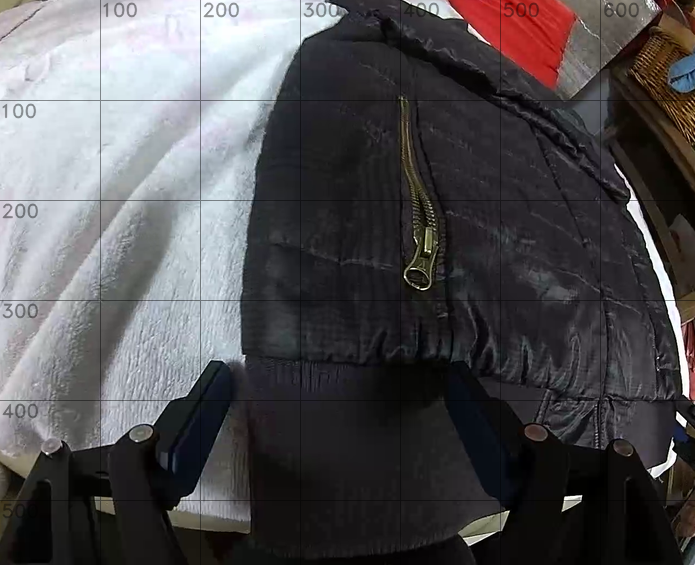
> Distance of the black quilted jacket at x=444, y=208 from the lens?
15.0 centimeters
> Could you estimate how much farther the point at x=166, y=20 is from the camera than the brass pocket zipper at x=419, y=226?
4.1 centimeters
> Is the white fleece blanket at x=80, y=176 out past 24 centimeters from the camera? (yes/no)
no
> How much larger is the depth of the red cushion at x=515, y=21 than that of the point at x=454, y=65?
34.9 centimeters
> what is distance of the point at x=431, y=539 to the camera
9.5 centimeters
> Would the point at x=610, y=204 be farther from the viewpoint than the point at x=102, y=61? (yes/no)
yes
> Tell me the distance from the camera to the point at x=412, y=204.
14.2 centimeters
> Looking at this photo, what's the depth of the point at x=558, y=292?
16.2 centimeters
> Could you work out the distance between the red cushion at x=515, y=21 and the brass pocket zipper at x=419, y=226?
89.0 centimeters
